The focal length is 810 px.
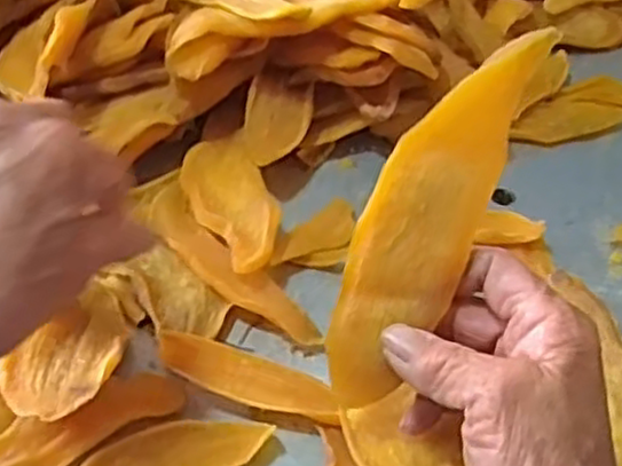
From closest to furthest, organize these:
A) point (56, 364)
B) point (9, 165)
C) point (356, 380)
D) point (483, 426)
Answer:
point (483, 426) → point (9, 165) → point (356, 380) → point (56, 364)

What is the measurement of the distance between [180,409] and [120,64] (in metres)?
0.221

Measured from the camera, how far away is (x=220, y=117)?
504mm

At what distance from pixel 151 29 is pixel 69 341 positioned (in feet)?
0.661

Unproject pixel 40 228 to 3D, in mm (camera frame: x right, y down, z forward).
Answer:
(-88, -1, 274)

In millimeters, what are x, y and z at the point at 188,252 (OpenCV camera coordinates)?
(-60, 10, 409)

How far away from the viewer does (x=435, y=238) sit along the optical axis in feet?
0.972

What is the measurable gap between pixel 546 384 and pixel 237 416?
161mm

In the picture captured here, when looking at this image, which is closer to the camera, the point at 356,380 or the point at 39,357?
the point at 356,380

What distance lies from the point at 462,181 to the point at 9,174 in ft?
0.506

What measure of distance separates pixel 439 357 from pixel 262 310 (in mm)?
136

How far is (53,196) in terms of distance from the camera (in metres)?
0.278

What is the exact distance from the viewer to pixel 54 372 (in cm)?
35.4

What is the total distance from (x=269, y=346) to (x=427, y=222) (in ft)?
0.429

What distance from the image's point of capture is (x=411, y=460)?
31.1cm

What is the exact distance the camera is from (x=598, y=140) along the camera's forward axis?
1.697ft

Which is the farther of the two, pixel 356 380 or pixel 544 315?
pixel 356 380

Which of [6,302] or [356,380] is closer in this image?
[6,302]

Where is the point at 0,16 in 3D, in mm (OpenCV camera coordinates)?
(-181, -127, 501)

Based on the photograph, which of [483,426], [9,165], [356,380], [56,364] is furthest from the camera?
[56,364]

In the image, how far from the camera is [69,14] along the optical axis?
0.456 meters

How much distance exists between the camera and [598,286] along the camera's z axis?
423mm

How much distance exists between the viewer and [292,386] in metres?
0.360
